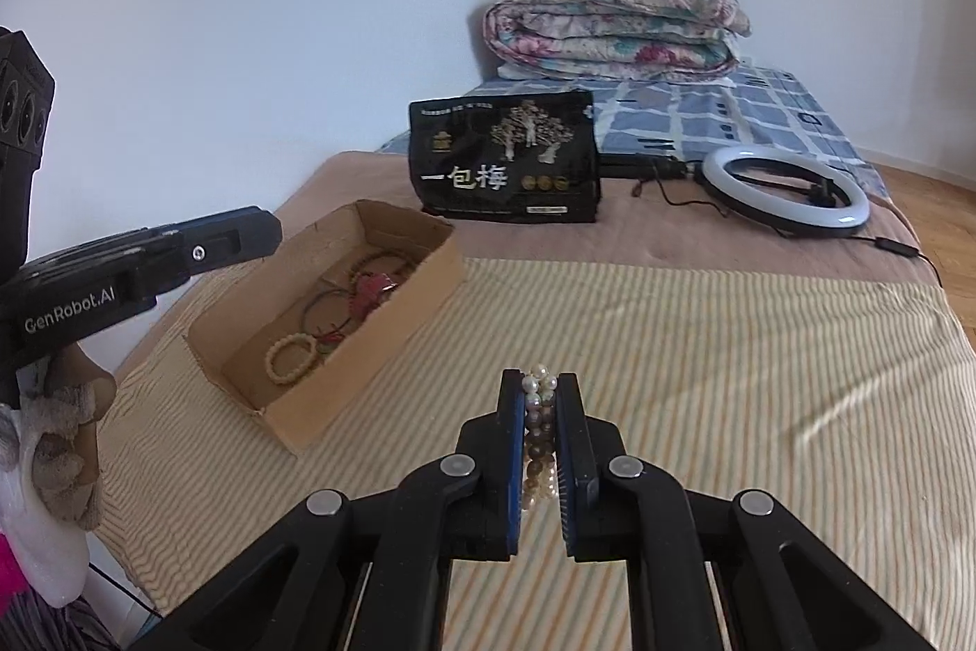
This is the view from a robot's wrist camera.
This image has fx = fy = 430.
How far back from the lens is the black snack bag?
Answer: 0.499 m
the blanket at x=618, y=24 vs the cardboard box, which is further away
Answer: the blanket
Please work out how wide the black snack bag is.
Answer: 0.154 m
